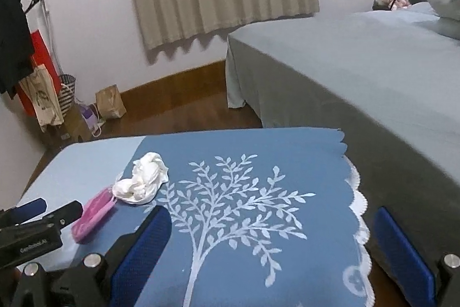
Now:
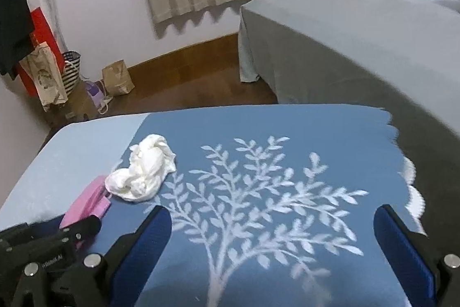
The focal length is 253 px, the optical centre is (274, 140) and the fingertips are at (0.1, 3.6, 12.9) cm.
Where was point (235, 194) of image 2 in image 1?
[214, 197]
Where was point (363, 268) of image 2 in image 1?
[306, 248]
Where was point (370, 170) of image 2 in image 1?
[320, 178]
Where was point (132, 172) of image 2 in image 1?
[135, 181]
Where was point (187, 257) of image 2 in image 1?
[176, 242]
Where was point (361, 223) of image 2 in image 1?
[307, 217]
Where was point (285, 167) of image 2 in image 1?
[253, 177]
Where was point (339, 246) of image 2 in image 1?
[289, 232]
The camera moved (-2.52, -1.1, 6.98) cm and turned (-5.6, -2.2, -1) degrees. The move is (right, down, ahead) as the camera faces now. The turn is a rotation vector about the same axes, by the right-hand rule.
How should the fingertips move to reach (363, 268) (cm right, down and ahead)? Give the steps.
In image 1: (306, 248)
Lens distortion: too large to triangulate
Depth by eye: about 15.3 cm
Right of the camera: about 6.3 cm
Down from the camera: about 9.0 cm
Offset = (right, down, depth) - fingertips = (6.3, 9.0, 15.3) - (0.1, 3.6, 12.9) = (6.2, 5.4, 2.4) cm
Between the fingers? no
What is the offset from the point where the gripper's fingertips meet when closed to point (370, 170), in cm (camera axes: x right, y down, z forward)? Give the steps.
In image 1: (320, 178)
Lens distortion: too large to triangulate
Depth by eye: about 22.1 cm
Right of the camera: about 8.9 cm
Down from the camera: about 2.8 cm
Offset = (right, down, depth) - fingertips = (8.9, 2.8, 22.1) - (0.1, 3.6, 12.9) = (8.8, -0.8, 9.2) cm
Between the fingers? no
